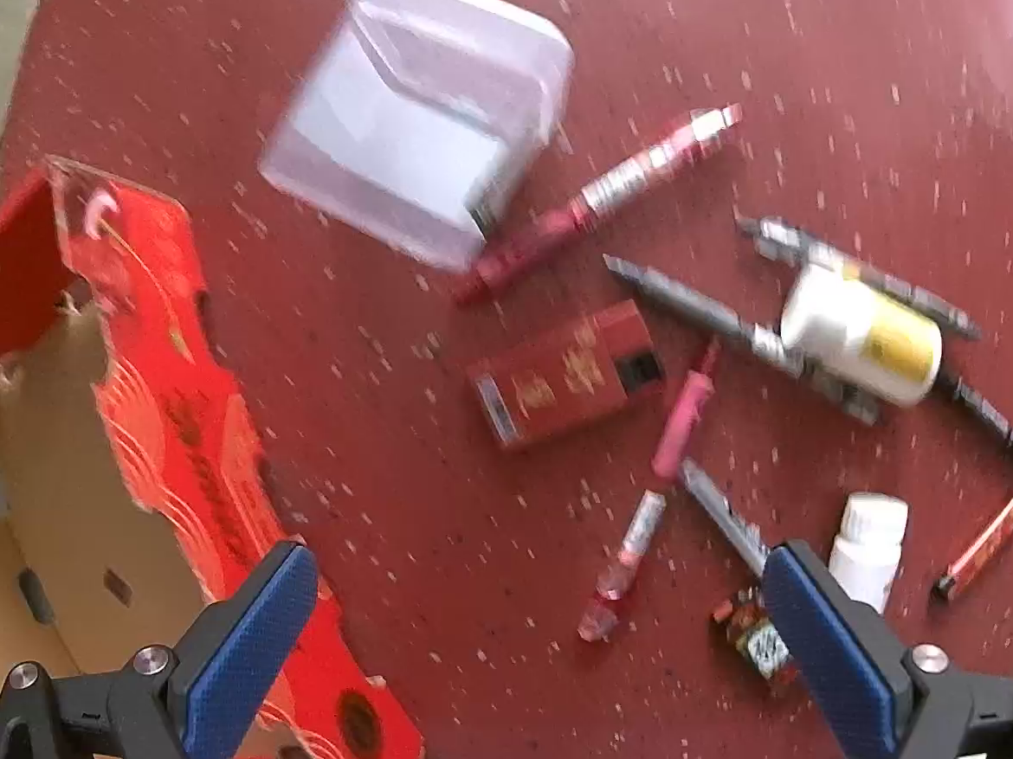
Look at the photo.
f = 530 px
After rotating the image 180 degrees, does the red card pack @ (x=566, y=374) appear to the left of the yellow label @ (x=900, y=344)? No
Sweeping across the picture rightward, which of the red card pack @ (x=566, y=374) or the red tube @ (x=981, y=543) gets touched last? The red tube
Which way should the camera pan to bring the red tube @ (x=981, y=543) to the centre of the view, left or right? Right
After the wrist spins the camera 180 degrees about its viewing axis, where does the yellow label @ (x=900, y=344) appear, left or right? Left
